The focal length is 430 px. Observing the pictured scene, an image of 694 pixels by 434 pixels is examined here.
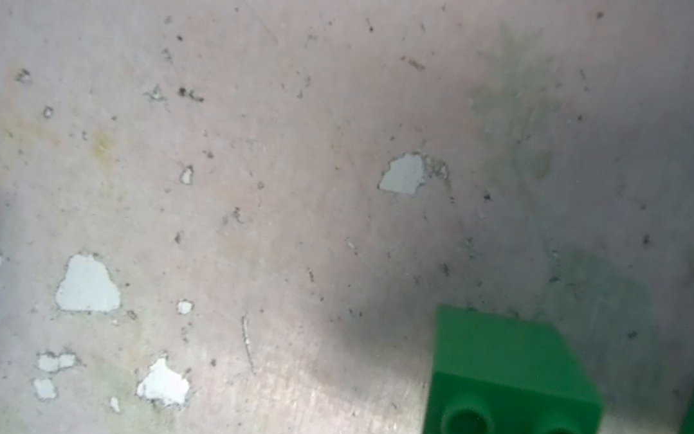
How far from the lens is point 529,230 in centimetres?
10.7

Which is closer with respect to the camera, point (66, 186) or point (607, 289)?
point (607, 289)

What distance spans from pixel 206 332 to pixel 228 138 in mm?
53

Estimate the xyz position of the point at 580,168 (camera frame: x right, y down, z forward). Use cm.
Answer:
(5.8, -1.1, 10.3)

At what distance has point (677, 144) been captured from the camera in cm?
9.8

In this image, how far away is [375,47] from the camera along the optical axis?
0.11m

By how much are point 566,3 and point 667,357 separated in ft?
0.28

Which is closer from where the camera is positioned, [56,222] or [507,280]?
[507,280]

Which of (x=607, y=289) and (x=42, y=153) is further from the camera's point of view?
(x=42, y=153)

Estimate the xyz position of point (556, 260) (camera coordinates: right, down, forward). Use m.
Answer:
(0.054, 0.011, 0.107)

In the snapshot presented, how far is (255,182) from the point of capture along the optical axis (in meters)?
0.12

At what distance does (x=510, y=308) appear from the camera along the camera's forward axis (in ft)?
0.36

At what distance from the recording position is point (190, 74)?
12.3cm

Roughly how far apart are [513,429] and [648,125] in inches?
2.94

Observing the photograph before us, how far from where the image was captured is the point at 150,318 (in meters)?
0.14

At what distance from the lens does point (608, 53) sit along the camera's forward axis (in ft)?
0.33

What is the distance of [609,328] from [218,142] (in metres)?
0.11

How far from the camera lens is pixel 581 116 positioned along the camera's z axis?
0.10 metres

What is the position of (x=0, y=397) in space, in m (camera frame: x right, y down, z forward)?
(-0.113, 0.056, 0.150)

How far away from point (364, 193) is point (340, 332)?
0.122ft

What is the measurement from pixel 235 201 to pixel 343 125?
1.43 inches
